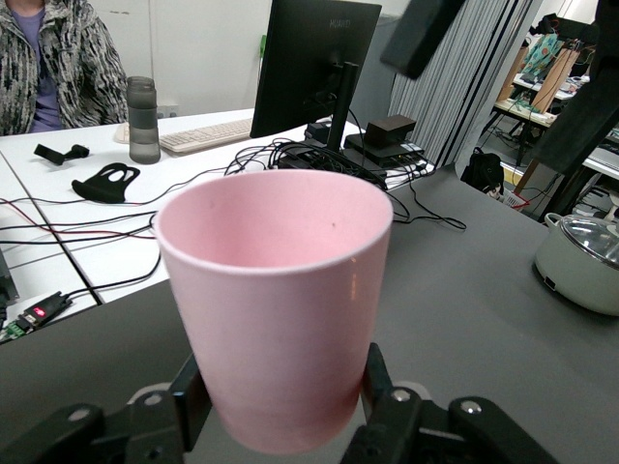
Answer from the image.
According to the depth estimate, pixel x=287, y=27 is 31.6 inches from the camera.
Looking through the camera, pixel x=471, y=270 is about 35.6 inches away.
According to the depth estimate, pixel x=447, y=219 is 42.3 inches from the camera.
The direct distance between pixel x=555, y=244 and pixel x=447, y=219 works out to 10.8 inches.
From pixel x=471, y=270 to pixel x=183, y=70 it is 82.7 inches.
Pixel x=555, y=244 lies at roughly 35.1 inches from the camera.
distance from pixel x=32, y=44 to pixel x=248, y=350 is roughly 63.6 inches
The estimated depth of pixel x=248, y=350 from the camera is 3.9 inches.
